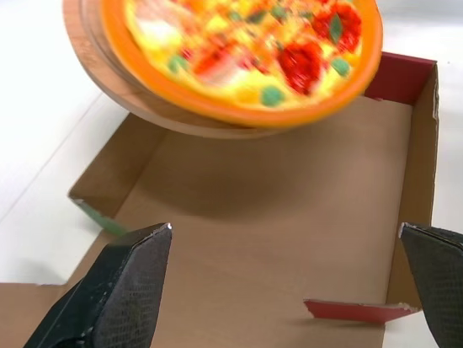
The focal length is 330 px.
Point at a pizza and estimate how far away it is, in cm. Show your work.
Location: (250, 54)
Opposite edges: (144, 54), (359, 54)
Size in the image = 359 - 144 = 215 px
Actual size ~ 12.8 cm
Depth = focal length * actual size / size in the image = 330 * 12.8 / 215 = 19.6 cm
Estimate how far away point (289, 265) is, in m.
0.242
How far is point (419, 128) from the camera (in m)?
0.278
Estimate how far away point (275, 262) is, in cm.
24.3
